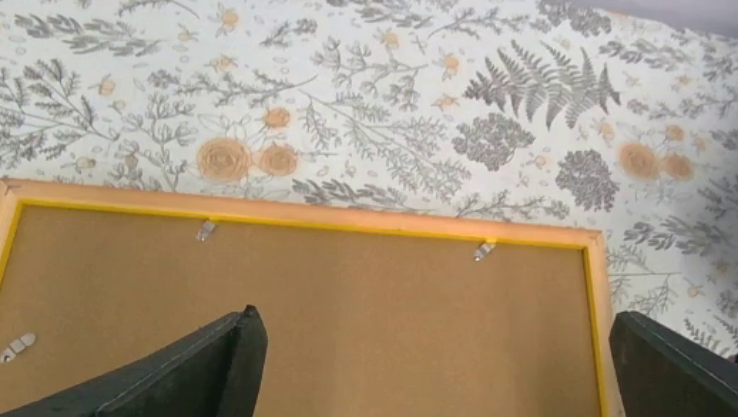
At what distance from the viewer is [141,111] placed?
495 millimetres

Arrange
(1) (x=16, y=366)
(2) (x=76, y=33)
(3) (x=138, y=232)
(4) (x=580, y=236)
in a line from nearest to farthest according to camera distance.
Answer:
1. (1) (x=16, y=366)
2. (3) (x=138, y=232)
3. (4) (x=580, y=236)
4. (2) (x=76, y=33)

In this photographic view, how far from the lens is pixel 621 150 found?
53.9cm

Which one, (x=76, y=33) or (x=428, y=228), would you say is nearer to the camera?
(x=428, y=228)

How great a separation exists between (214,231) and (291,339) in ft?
0.320

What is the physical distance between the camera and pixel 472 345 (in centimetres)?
43.5

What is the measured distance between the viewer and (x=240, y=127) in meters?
0.499

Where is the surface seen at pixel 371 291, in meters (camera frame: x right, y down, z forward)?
(0.003, 0.060, 0.447)

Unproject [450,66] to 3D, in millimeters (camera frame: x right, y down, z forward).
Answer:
(75, -128, 556)

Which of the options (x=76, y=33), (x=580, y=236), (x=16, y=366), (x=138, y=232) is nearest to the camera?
(x=16, y=366)

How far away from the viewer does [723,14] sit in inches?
24.09

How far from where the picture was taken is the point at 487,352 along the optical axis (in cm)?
43.4

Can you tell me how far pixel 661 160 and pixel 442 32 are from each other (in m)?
0.235

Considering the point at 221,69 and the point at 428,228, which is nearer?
the point at 428,228

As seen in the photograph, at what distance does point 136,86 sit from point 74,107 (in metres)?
0.046

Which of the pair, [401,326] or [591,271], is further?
[591,271]

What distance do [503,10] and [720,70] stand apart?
0.779 feet

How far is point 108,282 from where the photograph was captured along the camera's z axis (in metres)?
0.432

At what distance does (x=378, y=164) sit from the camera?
1.641 ft

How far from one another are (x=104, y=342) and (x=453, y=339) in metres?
0.232

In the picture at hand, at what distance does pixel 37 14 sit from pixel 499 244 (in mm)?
406

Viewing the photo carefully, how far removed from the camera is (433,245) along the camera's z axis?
0.466m

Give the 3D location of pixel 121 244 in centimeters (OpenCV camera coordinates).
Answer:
(-16.8, 2.5, 44.4)
